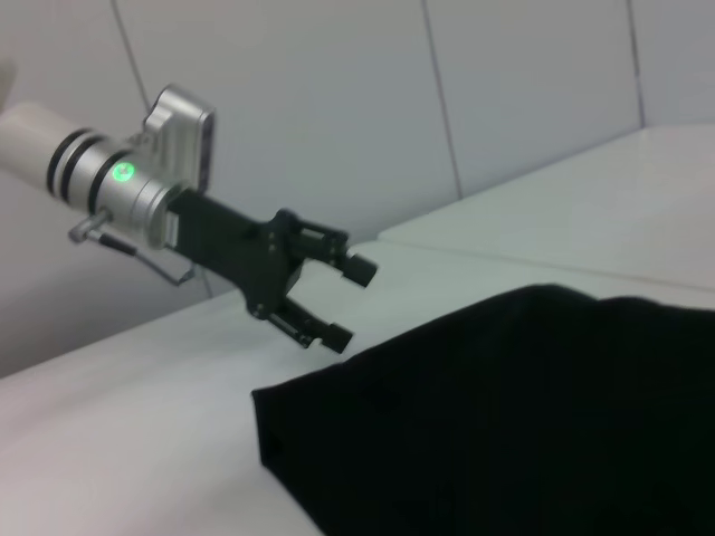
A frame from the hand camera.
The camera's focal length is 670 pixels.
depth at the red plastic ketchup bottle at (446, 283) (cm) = not in this picture
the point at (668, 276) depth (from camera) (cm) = 53.1
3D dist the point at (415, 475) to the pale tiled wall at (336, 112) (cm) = 61.1
